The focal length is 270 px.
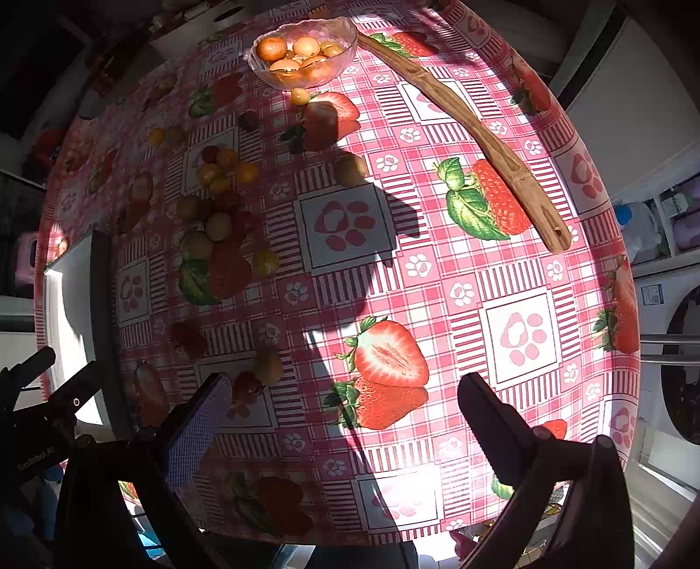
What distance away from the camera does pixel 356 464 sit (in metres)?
0.190

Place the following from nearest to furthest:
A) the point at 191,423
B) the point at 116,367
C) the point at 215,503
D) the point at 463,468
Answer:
the point at 191,423 → the point at 463,468 → the point at 215,503 → the point at 116,367

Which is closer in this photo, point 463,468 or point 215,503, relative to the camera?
point 463,468

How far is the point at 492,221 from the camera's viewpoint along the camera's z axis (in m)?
0.190

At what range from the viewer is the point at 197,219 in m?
0.218

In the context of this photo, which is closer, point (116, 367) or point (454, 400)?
point (454, 400)

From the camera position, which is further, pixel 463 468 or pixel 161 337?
pixel 161 337

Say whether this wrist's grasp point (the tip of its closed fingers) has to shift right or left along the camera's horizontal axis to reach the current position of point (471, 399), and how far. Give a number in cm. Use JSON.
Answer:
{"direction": "right", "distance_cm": 4.9}

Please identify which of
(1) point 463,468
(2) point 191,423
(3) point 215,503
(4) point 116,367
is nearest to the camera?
(2) point 191,423

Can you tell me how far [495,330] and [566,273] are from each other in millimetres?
90

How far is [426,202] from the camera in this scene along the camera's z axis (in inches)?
7.81

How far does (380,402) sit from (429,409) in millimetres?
39

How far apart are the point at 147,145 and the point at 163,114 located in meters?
0.061

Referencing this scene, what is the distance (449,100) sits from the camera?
19.4cm

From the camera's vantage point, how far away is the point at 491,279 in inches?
7.38

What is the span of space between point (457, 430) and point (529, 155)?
256 millimetres

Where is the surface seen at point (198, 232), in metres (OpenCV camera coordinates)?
(-0.127, -0.058, 0.208)

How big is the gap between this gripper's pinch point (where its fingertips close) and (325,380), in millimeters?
76

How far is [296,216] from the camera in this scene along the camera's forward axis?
21.3 cm

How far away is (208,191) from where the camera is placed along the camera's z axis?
0.707ft

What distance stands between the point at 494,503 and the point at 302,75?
17.40 inches

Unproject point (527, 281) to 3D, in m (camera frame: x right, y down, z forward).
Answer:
(0.149, -0.014, 0.182)

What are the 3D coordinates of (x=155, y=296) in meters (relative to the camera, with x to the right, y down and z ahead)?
(-0.194, -0.002, 0.230)

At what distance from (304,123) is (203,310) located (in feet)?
0.663

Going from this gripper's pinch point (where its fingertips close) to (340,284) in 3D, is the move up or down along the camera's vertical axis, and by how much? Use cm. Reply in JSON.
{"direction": "up", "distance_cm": 4.7}

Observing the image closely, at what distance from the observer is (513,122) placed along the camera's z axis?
0.188 metres

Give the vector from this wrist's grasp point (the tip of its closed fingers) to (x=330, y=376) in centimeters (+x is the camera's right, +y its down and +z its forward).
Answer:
(-1.1, 2.2, 7.0)
